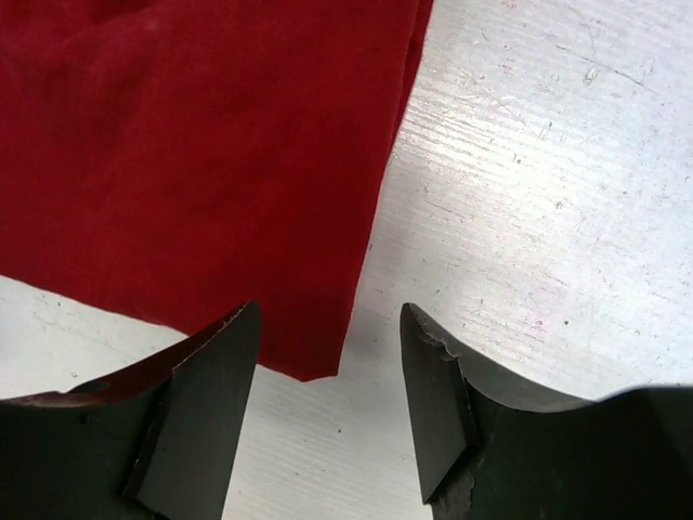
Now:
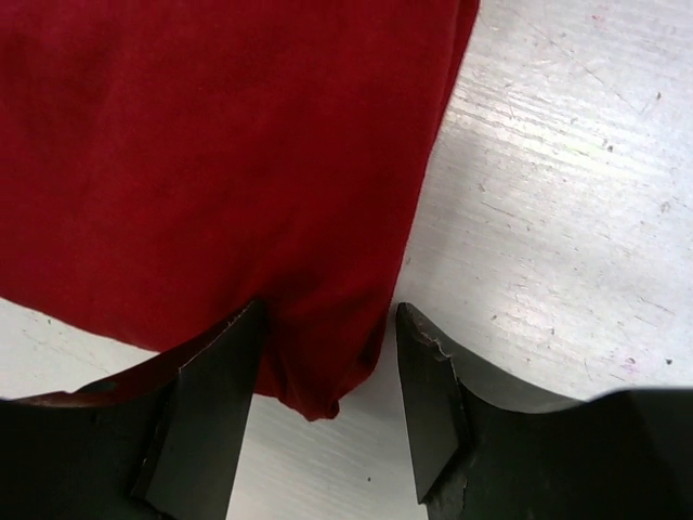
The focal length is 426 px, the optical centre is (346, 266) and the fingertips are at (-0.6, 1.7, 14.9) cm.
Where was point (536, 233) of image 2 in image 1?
[467, 225]
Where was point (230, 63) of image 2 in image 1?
[234, 91]
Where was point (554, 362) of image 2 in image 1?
[484, 325]
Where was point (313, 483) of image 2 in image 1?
[292, 437]
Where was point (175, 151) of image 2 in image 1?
[186, 158]
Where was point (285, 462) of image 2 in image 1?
[269, 420]
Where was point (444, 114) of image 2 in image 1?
[397, 133]
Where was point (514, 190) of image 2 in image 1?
[450, 191]
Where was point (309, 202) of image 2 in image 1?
[293, 199]
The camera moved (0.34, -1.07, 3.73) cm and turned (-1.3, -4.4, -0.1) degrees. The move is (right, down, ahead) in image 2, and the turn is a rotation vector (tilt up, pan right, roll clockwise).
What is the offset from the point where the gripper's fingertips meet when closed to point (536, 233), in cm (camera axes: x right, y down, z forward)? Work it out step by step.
Same point in image 1: (467, 225)
Lens distortion: small
Corrected for the turn = (467, 225) rotated by (1.3, 4.4, 0.1) degrees = (504, 214)
Disparity in x = 504 - 536 = -32 px
Pixels from centre = 504 - 346 = 158 px
Depth = (focal length × move right - pixels from centre × move ahead) / disparity = (426 × 0.34 - 158 × 3.73) / (-32) = (144.84 - 589.34) / (-32) = -444.5 / (-32) = 13.9 cm
Right of the camera = (x - centre x) × depth / focal length = (536 - 346) × 13.9 / 426 = 6.2 cm
Down from the camera = (y - centre y) × depth / focal length = (233 - 266) × 13.9 / 426 = -1.1 cm
From the fingertips = (right, down, depth) - fingertips = (6.2, -1.1, 13.9) - (-0.6, 1.7, 14.9) = (6.8, -2.8, -1.0) cm
Between the fingers? no
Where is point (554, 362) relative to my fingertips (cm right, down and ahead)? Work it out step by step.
Same point in image 1: (484, 325)
Lens distortion: small
Corrected for the turn = (484, 325) rotated by (1.3, 4.4, 0.1) degrees = (521, 317)
Disparity in y = 317 - 362 = -45 px
Pixels from centre = 317 - 266 = 51 px
Depth = (focal length × move down - pixels from centre × move ahead) / disparity = (426 × (-1.07) - 51 × 3.73) / (-45) = (-455.82 - 190.23) / (-45) = -646.05 / (-45) = 14.4 cm
Right of the camera = (x - centre x) × depth / focal length = (554 - 346) × 14.4 / 426 = 7.0 cm
Down from the camera = (y - centre y) × depth / focal length = (362 - 266) × 14.4 / 426 = 3.2 cm
From the fingertips = (right, down, depth) - fingertips = (7.0, 3.2, 14.4) - (-0.6, 1.7, 14.9) = (7.6, 1.5, -0.5) cm
Between the fingers? no
